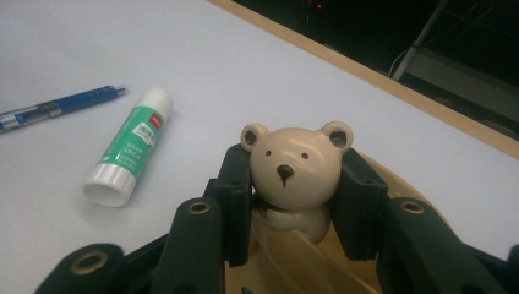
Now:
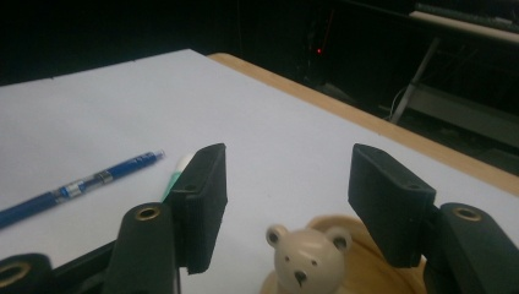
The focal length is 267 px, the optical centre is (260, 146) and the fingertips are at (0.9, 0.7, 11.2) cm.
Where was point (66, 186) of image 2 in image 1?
[0, 116]
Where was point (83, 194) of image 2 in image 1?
[23, 126]
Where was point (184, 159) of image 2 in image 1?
[147, 94]
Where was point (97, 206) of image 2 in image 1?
[40, 141]
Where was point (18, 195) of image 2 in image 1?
out of view
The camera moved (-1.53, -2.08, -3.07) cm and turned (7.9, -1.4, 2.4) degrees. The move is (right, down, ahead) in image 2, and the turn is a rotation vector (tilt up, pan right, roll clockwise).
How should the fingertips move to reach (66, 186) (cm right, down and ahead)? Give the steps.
Same point in image 1: (0, 116)
Lens distortion: small
Corrected for the turn = (0, 116) rotated by (-7.9, 1.4, -2.4) degrees = (13, 164)
Disparity in x = 13 - 66 = -53 px
Pixels from centre = 13 - 260 = -247 px
Depth = (focal length · move right - pixels from centre · move ahead) / disparity = (267 · (-1.53) - (-247) · (-3.07)) / (-53) = (-408.51 - 758.29) / (-53) = -1166.8 / (-53) = 22.0 cm
Right of the camera = (x - centre x) · depth / focal length = (66 - 260) · 22.0 / 267 = -16.0 cm
Down from the camera = (y - centre y) · depth / focal length = (186 - 146) · 22.0 / 267 = 3.3 cm
Offset = (right, down, depth) - fingertips = (-16.0, 3.3, 22.0) - (0.9, 0.7, 11.2) = (-16.9, 2.6, 10.8) cm
Would the fingertips close on that exact spot? no
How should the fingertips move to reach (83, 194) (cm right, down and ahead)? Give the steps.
Same point in image 1: (23, 126)
Lens distortion: small
Corrected for the turn = (23, 126) rotated by (-7.9, 1.4, -2.4) degrees = (34, 173)
Disparity in x = 34 - 83 = -49 px
Pixels from centre = 34 - 260 = -226 px
Depth = (focal length · move right - pixels from centre · move ahead) / disparity = (267 · (-1.53) - (-226) · (-3.07)) / (-49) = (-408.51 - 693.82) / (-49) = -1102.33 / (-49) = 22.5 cm
Right of the camera = (x - centre x) · depth / focal length = (83 - 260) · 22.5 / 267 = -14.9 cm
Down from the camera = (y - centre y) · depth / focal length = (194 - 146) · 22.5 / 267 = 4.0 cm
Offset = (right, down, depth) - fingertips = (-14.9, 4.0, 22.5) - (0.9, 0.7, 11.2) = (-15.8, 3.3, 11.3) cm
Would the fingertips close on that exact spot? no
